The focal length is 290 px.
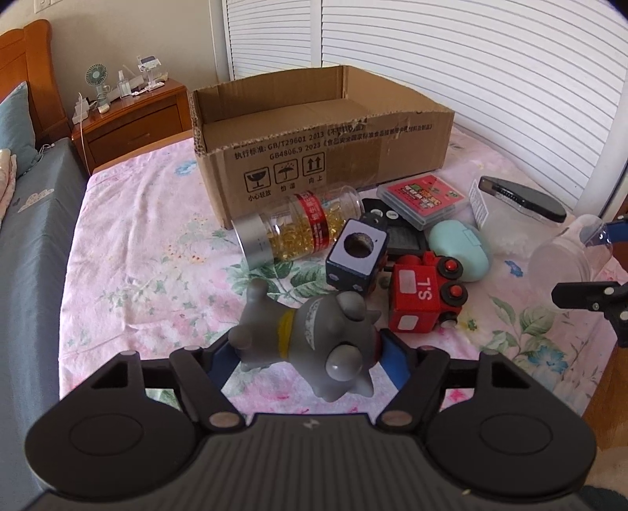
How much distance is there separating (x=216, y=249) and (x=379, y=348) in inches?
6.25

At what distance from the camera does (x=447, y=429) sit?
2.07 inches

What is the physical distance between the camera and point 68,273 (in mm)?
218

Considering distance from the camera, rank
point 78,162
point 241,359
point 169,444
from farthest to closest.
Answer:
point 78,162 → point 241,359 → point 169,444

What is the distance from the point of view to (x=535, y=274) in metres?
0.16

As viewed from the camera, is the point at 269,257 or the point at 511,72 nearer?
the point at 269,257

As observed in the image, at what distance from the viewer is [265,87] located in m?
0.38

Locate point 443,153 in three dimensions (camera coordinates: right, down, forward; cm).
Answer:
(14.5, -12.1, 28.4)

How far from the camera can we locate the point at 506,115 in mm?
403

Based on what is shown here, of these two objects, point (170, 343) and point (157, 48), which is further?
point (157, 48)

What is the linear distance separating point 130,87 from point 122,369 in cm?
133.3

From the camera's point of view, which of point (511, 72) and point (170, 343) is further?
point (511, 72)

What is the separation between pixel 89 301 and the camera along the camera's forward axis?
0.648 ft

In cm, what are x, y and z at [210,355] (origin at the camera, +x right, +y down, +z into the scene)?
(-3.9, 3.5, 10.4)

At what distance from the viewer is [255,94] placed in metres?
0.38

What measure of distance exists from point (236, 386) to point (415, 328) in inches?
4.59

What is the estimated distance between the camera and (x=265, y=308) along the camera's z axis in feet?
0.43

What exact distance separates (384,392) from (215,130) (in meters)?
0.38

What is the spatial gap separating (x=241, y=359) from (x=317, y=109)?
38.9 centimetres

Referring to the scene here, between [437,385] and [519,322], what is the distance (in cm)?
16.2

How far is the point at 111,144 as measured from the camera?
32.49 inches

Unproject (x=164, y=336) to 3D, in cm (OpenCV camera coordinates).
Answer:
(-10.2, 5.0, 18.1)

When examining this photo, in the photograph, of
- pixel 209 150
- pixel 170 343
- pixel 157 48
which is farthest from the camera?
pixel 157 48
